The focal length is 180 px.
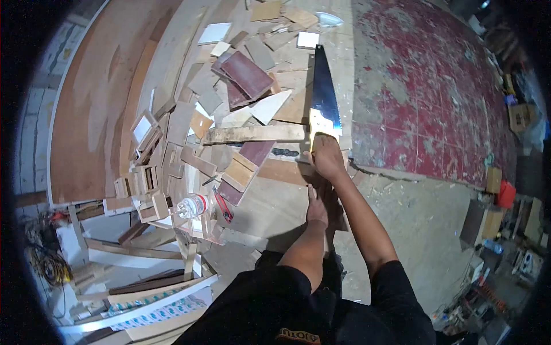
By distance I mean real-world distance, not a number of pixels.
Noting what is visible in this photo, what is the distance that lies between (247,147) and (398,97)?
3.922 ft

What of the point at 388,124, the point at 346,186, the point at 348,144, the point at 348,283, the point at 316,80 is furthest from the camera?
the point at 348,283

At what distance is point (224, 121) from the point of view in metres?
0.61

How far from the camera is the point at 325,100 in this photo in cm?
51.0

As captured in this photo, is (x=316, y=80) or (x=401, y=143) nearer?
(x=316, y=80)

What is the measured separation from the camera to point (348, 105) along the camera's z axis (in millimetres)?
576

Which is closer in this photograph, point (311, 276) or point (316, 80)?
point (311, 276)

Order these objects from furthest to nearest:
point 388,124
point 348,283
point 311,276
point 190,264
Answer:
point 190,264, point 348,283, point 388,124, point 311,276

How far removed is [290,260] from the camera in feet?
0.93

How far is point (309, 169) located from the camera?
624 mm

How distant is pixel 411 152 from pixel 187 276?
241.6 cm

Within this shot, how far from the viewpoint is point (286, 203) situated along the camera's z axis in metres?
0.61

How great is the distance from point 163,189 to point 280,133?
23.38 inches

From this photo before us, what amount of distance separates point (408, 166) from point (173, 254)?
235.5 centimetres

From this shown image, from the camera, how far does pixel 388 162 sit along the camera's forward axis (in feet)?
3.68

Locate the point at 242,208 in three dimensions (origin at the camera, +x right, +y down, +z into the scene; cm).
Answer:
(-15.7, 11.2, 63.7)

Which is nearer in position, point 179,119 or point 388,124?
point 179,119

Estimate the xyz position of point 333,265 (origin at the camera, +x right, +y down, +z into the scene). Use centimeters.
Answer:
(20.9, 37.7, 67.8)

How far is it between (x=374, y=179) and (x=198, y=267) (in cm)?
191.1

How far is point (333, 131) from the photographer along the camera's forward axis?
51.5cm

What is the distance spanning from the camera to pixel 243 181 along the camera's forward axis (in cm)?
58.0

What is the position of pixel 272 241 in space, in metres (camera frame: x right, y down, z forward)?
(-0.049, 0.250, 0.671)

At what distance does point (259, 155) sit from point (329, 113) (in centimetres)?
27.5
